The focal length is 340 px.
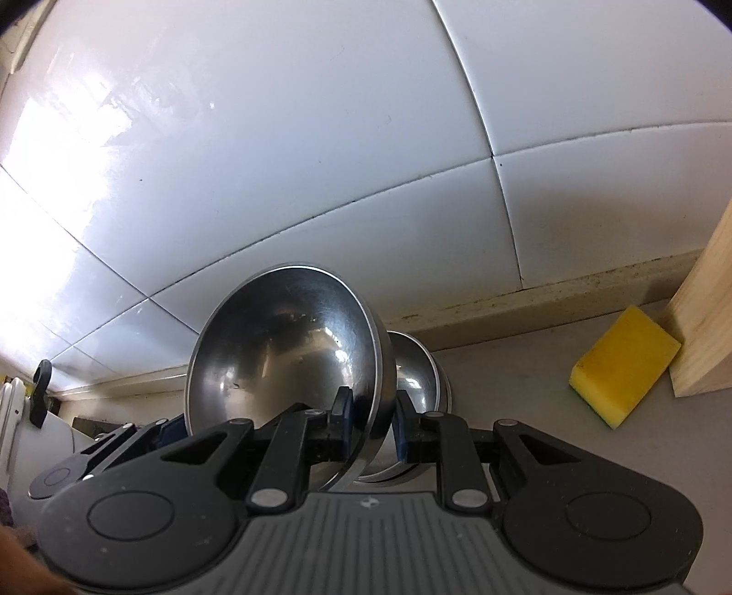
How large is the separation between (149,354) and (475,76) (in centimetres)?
48.8

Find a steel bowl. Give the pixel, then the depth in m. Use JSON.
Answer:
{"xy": [284, 348], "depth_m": 0.170}

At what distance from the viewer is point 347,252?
23.5cm

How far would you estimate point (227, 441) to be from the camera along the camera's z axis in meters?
0.076

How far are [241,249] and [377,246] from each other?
10.1 cm

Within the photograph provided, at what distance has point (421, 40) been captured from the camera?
0.114m

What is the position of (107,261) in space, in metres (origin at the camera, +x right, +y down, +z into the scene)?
(-0.246, -0.053, 0.245)

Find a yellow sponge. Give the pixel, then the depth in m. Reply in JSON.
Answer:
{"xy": [622, 362], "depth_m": 0.185}

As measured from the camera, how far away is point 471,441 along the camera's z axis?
0.260 ft

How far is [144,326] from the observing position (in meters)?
0.341

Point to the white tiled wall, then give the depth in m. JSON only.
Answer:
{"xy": [320, 137], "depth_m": 0.162}

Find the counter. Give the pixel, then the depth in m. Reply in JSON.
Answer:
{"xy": [527, 390], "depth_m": 0.250}

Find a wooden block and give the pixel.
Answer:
(707,310)

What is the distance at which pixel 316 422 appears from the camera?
0.316ft

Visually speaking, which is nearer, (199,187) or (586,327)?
(199,187)

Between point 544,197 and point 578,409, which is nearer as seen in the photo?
point 544,197

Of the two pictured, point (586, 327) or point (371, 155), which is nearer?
point (371, 155)

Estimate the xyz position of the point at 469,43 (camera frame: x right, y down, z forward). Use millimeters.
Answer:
(46, -126, 112)

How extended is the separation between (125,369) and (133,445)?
17.90 inches

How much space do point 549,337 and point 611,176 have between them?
149 millimetres

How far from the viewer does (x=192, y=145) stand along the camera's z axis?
161 millimetres

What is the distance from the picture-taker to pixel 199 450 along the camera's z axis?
0.242 ft
